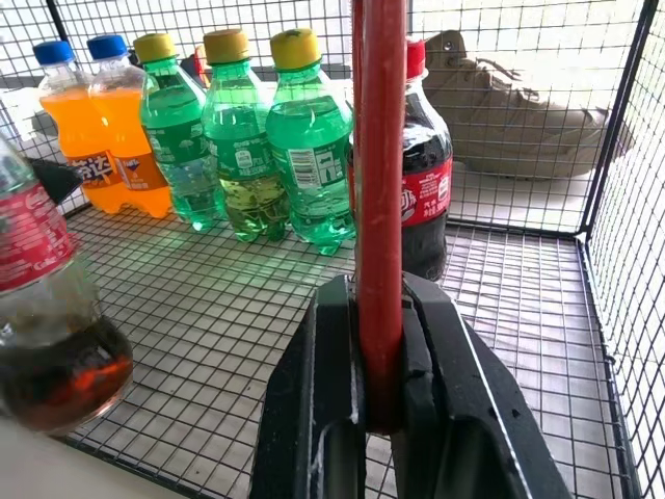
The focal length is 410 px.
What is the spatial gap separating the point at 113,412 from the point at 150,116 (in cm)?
22.1

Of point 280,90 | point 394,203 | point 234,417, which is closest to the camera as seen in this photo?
point 394,203

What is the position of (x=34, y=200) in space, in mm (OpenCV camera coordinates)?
(-126, -20, 174)

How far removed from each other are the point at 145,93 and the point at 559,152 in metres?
0.364

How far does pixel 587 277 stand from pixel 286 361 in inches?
10.86

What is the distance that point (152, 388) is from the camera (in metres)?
0.233

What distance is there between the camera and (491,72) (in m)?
0.383

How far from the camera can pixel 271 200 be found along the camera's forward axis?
32.6 cm

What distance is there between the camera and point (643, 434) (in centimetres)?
18.2

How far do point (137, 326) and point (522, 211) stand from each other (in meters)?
0.313

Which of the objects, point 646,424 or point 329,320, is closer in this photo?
point 329,320

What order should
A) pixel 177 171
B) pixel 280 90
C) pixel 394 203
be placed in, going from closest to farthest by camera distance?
1. pixel 394 203
2. pixel 280 90
3. pixel 177 171

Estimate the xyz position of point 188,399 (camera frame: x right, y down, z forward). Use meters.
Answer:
(-0.076, 0.083, 0.223)

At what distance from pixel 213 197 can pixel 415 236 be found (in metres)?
0.196

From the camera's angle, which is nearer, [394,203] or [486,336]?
[394,203]

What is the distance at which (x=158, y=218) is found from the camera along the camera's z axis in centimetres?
40.0

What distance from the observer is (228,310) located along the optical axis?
0.924ft

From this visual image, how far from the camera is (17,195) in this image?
0.168 metres

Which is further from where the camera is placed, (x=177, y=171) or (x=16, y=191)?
(x=177, y=171)

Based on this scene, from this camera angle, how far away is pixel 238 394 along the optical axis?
22.4 cm

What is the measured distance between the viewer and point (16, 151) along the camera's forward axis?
176mm

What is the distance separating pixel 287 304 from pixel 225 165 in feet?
0.370

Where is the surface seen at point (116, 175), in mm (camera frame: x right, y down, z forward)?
(-206, -71, 397)
